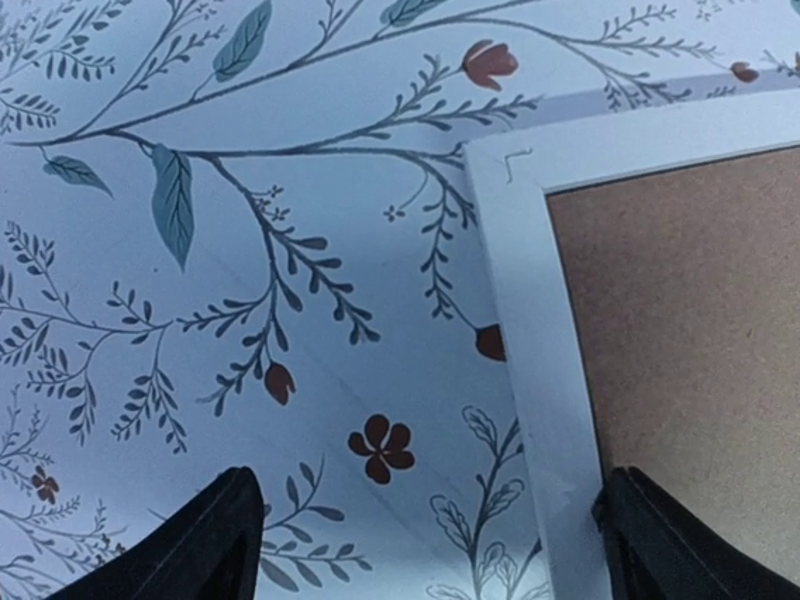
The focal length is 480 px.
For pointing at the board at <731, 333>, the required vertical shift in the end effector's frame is up.
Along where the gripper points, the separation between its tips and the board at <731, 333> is 1.9 cm.
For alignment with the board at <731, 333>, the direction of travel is right.
